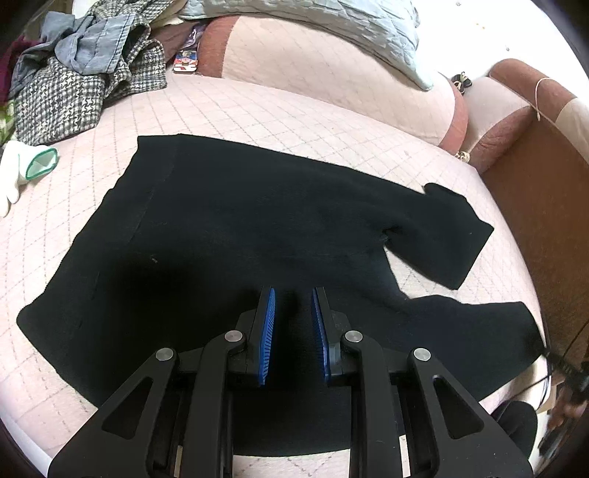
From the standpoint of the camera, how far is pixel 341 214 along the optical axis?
7.70 inches

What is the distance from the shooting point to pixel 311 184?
210 mm

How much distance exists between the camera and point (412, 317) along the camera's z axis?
5.85 inches

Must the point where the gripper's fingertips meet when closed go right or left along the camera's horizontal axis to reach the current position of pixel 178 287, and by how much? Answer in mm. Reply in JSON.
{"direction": "left", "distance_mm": 73}

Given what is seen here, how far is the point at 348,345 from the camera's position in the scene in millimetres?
75

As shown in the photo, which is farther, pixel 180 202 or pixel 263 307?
pixel 180 202

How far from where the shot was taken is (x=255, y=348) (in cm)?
7.7

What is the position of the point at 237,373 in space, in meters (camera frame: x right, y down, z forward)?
(-0.018, 0.045, 0.065)

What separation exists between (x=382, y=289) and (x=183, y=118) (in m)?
0.33

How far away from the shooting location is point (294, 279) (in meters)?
0.15

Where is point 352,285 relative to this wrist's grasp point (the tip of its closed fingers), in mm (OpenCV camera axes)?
(45, -1, 27)

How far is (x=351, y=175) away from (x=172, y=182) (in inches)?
7.36

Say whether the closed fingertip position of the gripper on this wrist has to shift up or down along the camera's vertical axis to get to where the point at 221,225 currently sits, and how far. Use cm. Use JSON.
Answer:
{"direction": "up", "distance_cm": 4.6}

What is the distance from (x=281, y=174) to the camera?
21.0 centimetres

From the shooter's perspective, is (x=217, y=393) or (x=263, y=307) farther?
(x=263, y=307)

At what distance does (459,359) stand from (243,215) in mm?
225

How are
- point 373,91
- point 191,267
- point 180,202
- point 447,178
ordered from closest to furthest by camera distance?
point 191,267 → point 180,202 → point 447,178 → point 373,91

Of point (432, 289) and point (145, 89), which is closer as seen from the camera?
point (432, 289)

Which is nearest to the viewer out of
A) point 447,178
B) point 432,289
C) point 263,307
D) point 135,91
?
point 263,307

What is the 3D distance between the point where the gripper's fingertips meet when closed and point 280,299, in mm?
12

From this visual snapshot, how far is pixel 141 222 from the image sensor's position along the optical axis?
6.05 inches

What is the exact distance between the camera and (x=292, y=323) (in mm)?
131

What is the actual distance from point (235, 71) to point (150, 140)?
36.2 cm

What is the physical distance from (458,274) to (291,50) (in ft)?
1.81

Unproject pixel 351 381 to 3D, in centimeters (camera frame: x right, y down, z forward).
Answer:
(2.1, 4.9, 6.6)

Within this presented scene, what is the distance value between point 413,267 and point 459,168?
470 mm

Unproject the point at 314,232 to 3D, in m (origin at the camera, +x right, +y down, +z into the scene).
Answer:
(0.019, -0.006, 0.180)
